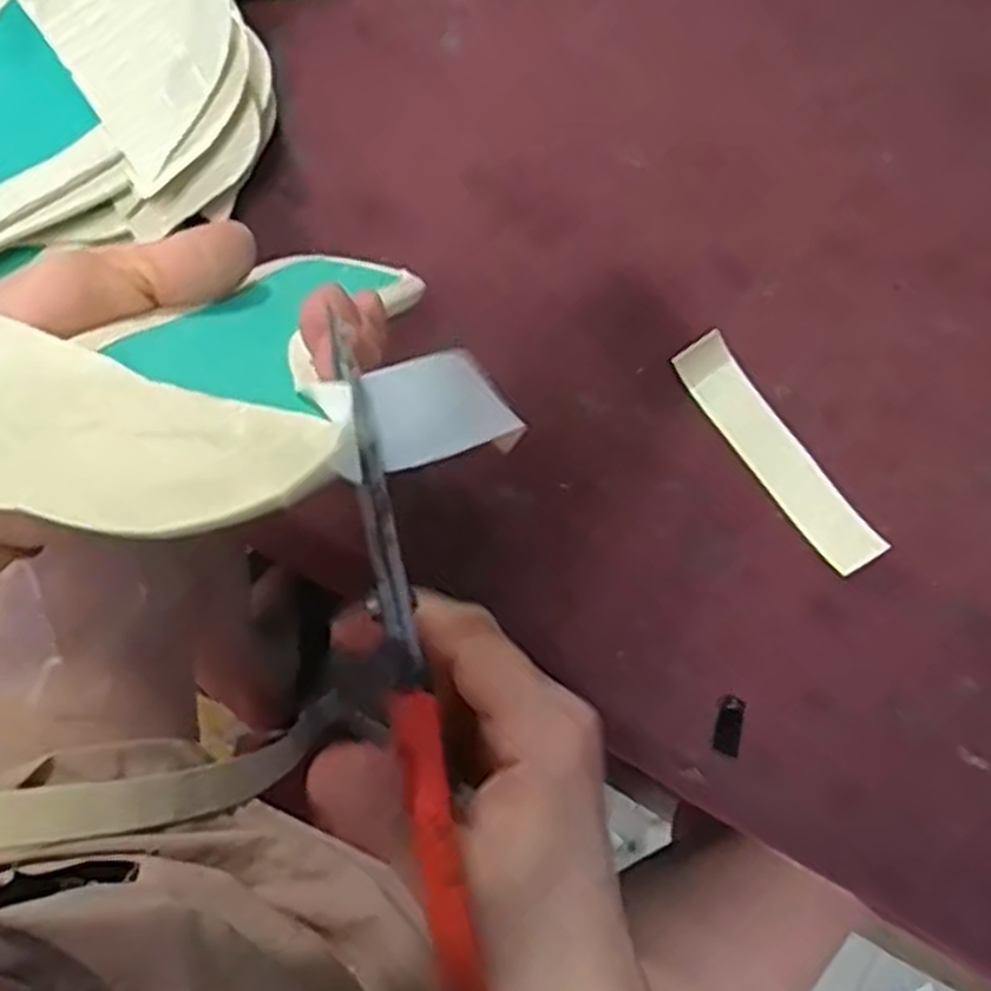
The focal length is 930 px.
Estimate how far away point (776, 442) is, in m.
0.412
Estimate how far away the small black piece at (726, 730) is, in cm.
39.0
